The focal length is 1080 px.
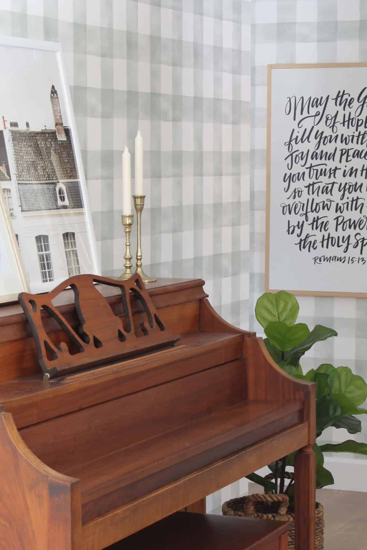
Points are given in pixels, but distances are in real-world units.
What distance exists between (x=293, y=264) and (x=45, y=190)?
233cm

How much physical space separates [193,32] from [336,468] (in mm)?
2193

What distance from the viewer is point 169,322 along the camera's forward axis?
303 centimetres

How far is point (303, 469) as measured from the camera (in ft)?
10.4

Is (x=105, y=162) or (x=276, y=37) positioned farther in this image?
(x=276, y=37)

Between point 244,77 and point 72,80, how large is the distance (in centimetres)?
120

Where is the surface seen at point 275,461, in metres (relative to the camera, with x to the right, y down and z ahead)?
(0.30, 0.61, 3.52)

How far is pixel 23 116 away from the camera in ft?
9.10

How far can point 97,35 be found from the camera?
3247mm

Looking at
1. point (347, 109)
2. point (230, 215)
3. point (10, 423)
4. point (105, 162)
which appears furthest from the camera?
point (347, 109)

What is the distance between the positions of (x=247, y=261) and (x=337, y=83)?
3.55 ft

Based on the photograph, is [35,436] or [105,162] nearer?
[35,436]

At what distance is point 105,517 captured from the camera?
6.82 ft

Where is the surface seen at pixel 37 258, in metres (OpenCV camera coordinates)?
(-0.38, -0.04, 2.77)

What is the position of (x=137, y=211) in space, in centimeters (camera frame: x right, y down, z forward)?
(-13, -18, 303)

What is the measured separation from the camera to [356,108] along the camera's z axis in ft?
15.9

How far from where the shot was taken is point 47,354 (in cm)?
237

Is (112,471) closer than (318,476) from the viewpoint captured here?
Yes

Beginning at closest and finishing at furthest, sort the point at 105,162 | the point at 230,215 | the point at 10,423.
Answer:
the point at 10,423
the point at 105,162
the point at 230,215

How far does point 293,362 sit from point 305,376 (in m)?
0.06

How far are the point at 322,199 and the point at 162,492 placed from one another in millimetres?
2843

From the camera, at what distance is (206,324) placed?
3178 millimetres

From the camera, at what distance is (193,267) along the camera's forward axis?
3854 mm
